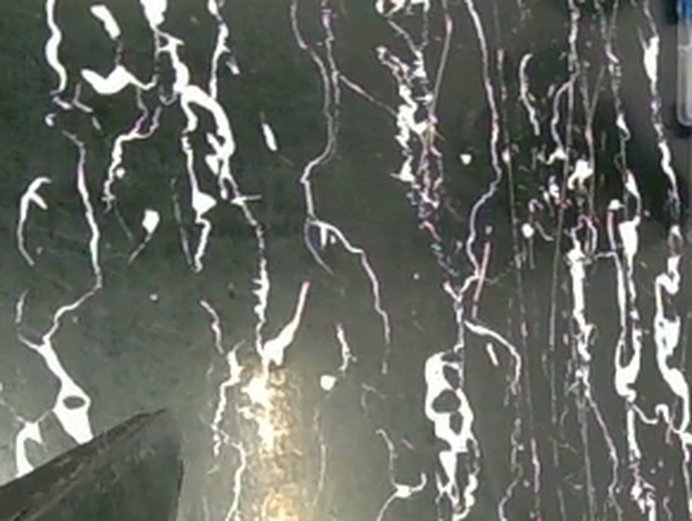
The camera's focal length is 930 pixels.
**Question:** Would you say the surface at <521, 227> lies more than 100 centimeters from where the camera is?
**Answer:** No.

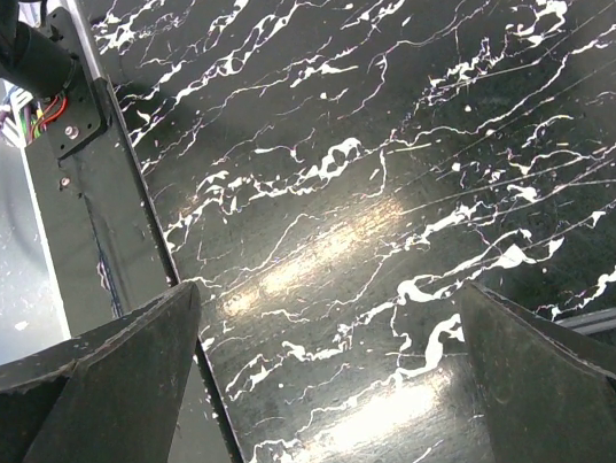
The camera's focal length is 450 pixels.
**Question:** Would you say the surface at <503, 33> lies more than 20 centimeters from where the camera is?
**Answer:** Yes.

